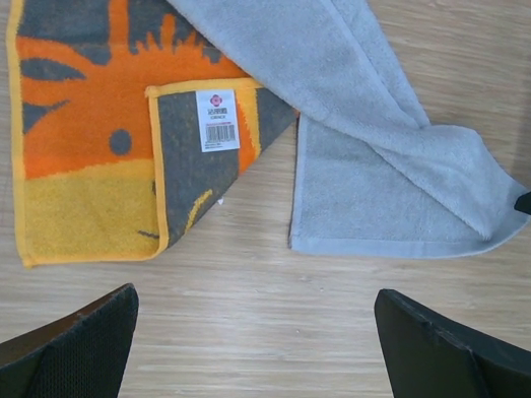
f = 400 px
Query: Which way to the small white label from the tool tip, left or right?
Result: left
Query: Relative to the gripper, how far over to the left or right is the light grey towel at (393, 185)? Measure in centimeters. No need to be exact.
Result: right by 12
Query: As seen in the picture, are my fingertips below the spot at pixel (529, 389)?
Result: no
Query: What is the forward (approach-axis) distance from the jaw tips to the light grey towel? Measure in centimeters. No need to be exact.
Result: 19
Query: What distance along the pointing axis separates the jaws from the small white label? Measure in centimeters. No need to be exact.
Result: 21
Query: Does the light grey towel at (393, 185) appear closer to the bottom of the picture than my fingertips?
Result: no
